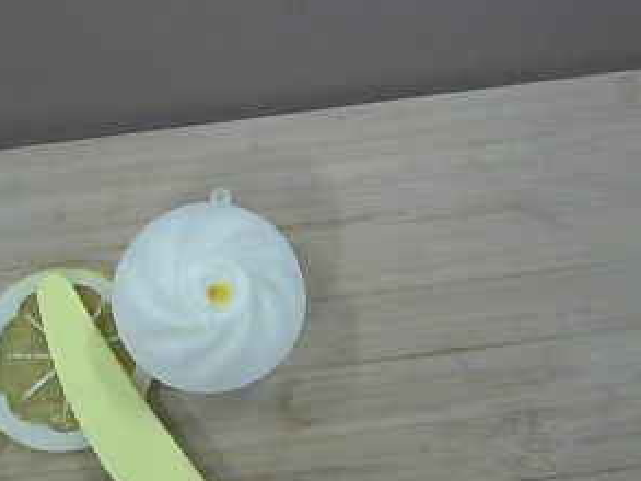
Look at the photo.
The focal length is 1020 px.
Relative to the camera, the spot at column 324, row 103 sits at a depth of 35.8 cm.
The direct distance between the spot at column 162, row 339 and the spot at column 320, row 151 works out to 8.6 cm.
Going straight from the spot at column 530, row 230 to the spot at column 324, row 103 covers 8.2 cm.
The distance between the camera and the spot at column 530, row 230 comes out to 34.6 cm.
The straight-line distance between the spot at column 267, row 383 and the spot at column 563, row 224 is 11.2 cm.
Along the depth axis, the spot at column 563, row 224 lies beyond the spot at column 162, row 339 by 4.7 cm.
